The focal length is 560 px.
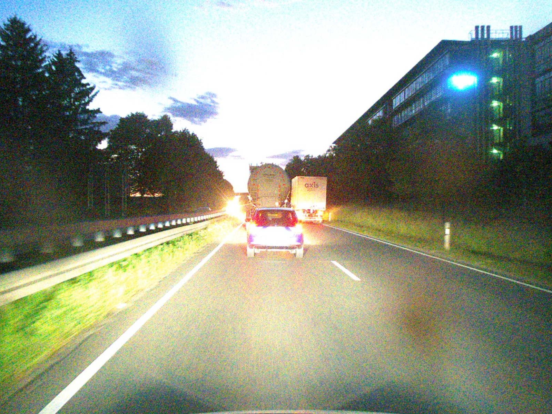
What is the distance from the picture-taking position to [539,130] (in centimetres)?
5778

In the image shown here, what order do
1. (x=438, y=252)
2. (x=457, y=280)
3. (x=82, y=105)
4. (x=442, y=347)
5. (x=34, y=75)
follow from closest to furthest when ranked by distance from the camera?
(x=442, y=347)
(x=457, y=280)
(x=438, y=252)
(x=34, y=75)
(x=82, y=105)

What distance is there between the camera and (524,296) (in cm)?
981

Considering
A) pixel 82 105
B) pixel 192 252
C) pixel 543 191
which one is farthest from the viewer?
pixel 82 105

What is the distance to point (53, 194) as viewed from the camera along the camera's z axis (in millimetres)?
60729

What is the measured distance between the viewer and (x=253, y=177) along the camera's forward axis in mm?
31185

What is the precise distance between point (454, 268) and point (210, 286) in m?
7.08

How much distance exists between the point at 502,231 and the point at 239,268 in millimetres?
12758

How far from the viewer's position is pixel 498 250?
1908 centimetres

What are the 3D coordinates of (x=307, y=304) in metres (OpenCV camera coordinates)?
(0.49, 1.45, 8.72)

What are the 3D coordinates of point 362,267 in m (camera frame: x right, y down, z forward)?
(2.19, 1.46, 14.11)

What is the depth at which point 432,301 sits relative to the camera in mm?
9136

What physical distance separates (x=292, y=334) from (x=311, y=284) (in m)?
4.18

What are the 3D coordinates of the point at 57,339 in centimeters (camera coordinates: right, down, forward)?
(-232, 133, 588)

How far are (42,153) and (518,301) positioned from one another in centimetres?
5137

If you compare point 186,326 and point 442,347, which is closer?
point 442,347

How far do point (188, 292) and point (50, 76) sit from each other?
52.5 metres

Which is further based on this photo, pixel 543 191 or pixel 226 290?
pixel 543 191

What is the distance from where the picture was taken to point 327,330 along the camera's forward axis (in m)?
6.87

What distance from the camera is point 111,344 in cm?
607

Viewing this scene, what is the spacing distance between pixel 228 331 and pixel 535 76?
59.8 meters

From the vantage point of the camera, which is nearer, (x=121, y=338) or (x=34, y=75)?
(x=121, y=338)

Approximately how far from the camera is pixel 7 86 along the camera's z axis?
174 ft
